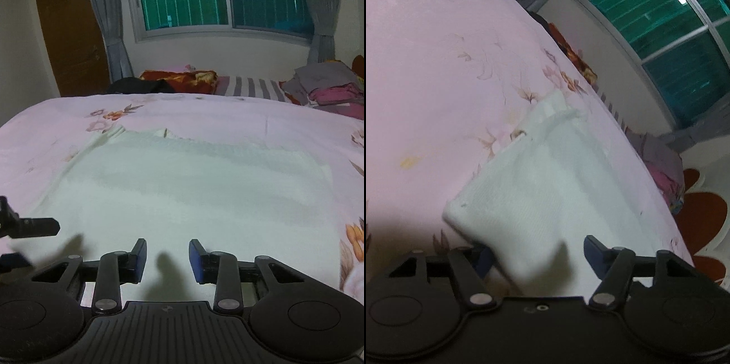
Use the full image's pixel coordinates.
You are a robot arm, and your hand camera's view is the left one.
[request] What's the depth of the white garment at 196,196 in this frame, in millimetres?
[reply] 248 millimetres
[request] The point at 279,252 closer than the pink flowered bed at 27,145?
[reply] Yes
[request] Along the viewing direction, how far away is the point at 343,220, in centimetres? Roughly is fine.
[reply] 20 centimetres
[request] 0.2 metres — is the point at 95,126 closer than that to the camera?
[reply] No
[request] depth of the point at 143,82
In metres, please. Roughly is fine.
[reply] 1.14 metres
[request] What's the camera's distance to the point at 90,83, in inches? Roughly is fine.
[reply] 80 inches
